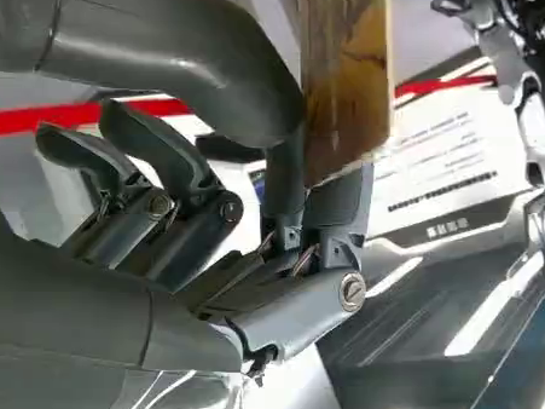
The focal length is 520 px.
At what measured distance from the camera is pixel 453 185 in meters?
7.444

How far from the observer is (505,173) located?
6.957 metres

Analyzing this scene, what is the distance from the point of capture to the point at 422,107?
24.073 feet

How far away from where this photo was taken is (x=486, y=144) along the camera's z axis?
23.023 ft

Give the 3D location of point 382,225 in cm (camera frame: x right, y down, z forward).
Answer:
(176.1, 33.2, 825.2)

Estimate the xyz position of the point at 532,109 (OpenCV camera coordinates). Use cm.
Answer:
(81.7, -29.8, 156.8)

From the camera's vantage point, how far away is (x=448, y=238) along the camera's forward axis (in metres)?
7.699

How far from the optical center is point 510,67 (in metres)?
1.579

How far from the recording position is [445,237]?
7725mm

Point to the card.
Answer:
(343, 30)

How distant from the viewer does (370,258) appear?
28.005ft
